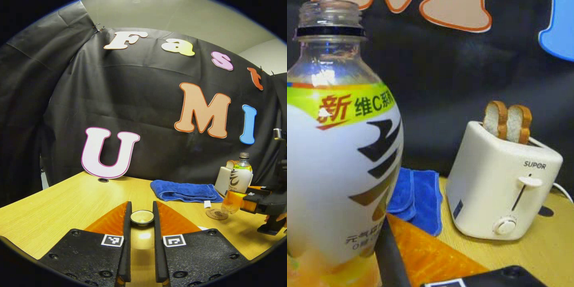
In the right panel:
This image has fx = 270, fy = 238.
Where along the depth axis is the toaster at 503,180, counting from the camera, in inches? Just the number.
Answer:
14.4
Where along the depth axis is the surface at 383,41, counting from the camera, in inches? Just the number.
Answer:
19.4
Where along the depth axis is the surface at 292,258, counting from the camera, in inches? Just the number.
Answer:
4.2
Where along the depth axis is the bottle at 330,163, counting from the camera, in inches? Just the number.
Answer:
3.1
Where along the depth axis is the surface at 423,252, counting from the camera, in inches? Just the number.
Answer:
4.3
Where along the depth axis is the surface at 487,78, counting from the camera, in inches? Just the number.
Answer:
21.8
